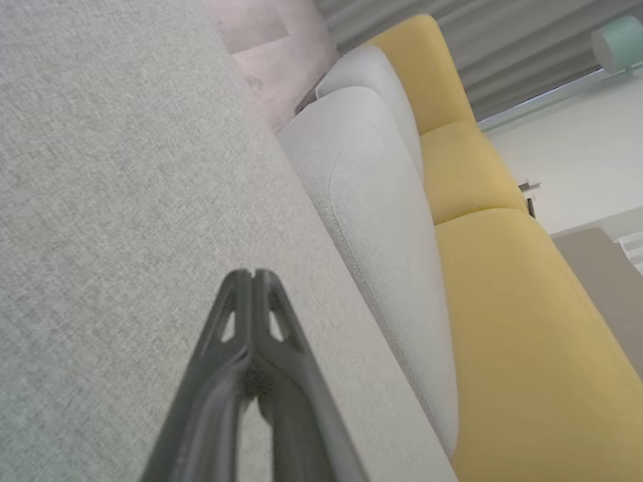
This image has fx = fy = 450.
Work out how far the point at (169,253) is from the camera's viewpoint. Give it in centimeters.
Approximately 18.0 centimeters

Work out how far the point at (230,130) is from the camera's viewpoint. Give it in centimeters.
Approximately 28.5 centimeters

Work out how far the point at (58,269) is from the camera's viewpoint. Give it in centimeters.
Approximately 13.0 centimeters

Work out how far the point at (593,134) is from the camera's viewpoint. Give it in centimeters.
Approximately 252.8 centimeters

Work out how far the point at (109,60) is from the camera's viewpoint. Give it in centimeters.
Approximately 19.0 centimeters

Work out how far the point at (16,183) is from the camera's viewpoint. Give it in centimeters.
Approximately 12.6 centimeters

